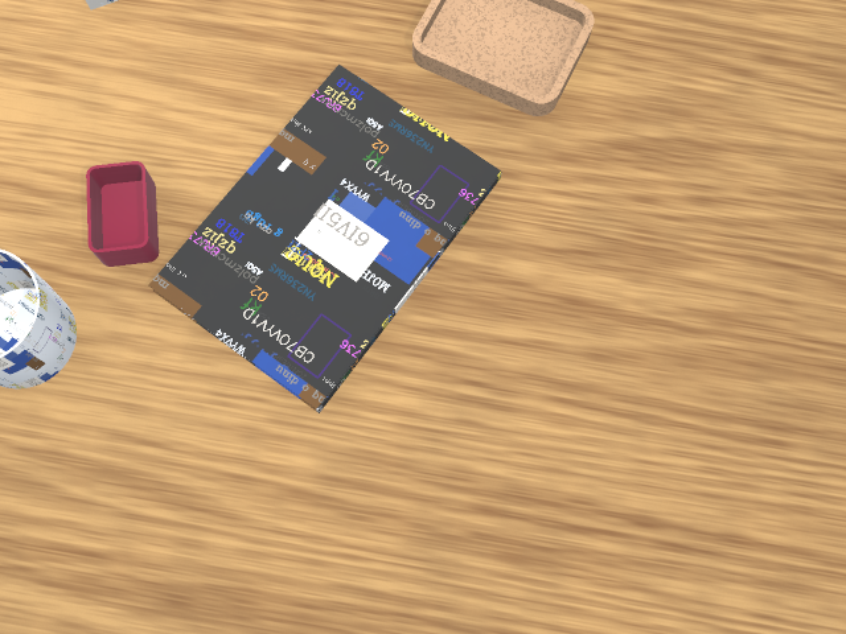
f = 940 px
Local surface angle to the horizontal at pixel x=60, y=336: 88°
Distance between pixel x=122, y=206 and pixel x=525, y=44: 356 mm
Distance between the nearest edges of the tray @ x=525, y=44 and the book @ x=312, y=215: 44 mm
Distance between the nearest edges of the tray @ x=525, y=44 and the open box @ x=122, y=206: 237 mm
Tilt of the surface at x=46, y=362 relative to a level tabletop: 88°
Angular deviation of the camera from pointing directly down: 17°
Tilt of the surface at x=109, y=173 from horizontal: 89°
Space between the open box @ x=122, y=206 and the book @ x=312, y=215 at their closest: 15 mm
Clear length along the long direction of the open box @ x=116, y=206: 67 mm
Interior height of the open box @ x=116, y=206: 29 mm
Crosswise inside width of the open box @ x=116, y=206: 40 mm
